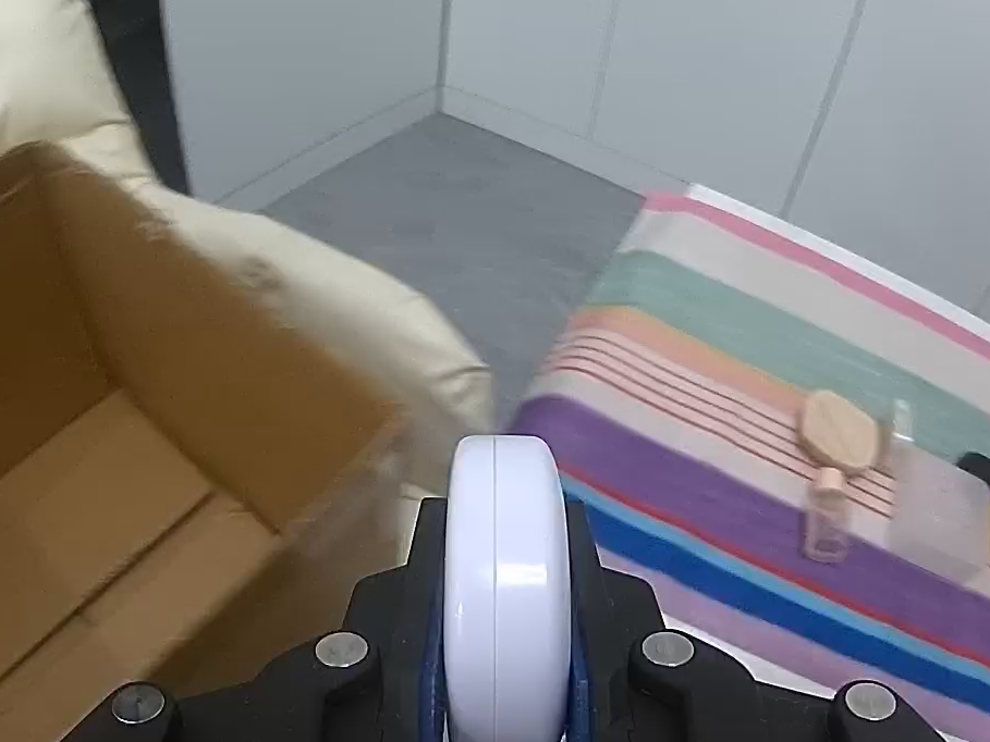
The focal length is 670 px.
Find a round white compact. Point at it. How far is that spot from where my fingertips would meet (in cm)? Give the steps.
Where the fingertips would meet: pixel (492, 526), depth ≈ 13.1 cm
Round white compact: pixel (504, 595), depth ≈ 8.1 cm
Forward = object depth - fingertip depth = 8.1 - 13.1 = -5.0 cm
Right of the fingertips ≈ 0.2 cm
Down from the fingertips ≈ -0.4 cm
Straight-line distance = √(forward² + right² + down²) = √((-5.0)² + 0.2² + (-0.4)²) = 5.0 cm
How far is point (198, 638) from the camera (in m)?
0.155
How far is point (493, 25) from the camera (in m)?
1.420
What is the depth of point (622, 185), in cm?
148.9
